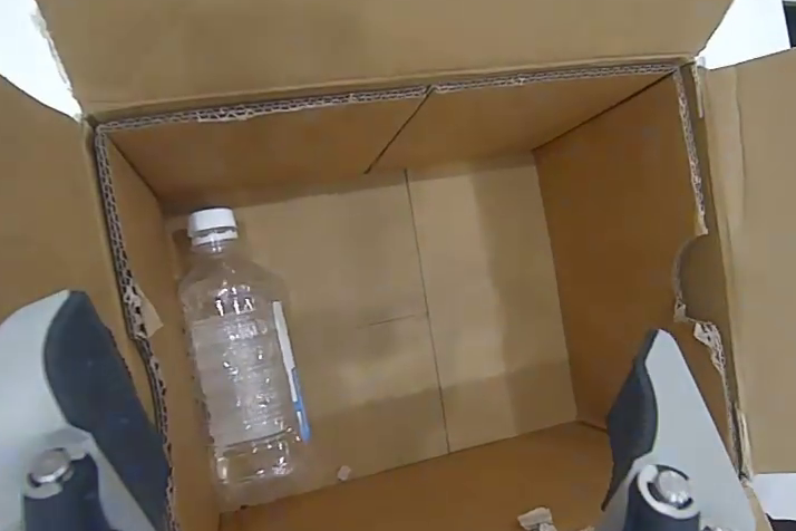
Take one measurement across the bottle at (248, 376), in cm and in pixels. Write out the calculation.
Physical span ≈ 17.2 cm
Edges: (216, 209), (269, 483)
Span in pixels = sqrt((269 - 216)^2 + (483 - 209)^2) = 279 px
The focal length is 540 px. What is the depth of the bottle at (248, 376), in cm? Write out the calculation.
Depth = focal length * physical span / span in pixels = 540 * 17.2 / 279 = 33.3 cm
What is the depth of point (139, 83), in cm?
20.6
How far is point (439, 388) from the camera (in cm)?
40.9
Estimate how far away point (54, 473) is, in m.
0.08
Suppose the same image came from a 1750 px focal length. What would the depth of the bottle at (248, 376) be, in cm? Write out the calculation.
Depth = focal length * physical span / span in pixels = 1750 * 17.2 / 279 = 107.9 cm
